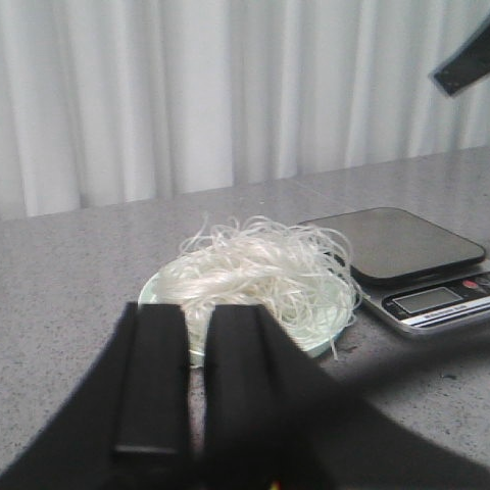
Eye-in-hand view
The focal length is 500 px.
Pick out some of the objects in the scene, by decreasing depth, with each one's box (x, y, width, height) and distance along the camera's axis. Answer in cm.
- pale green plate: [138, 274, 208, 92]; 45.2 cm
- white shredded noodle pile: [153, 216, 205, 139]; 39.8 cm

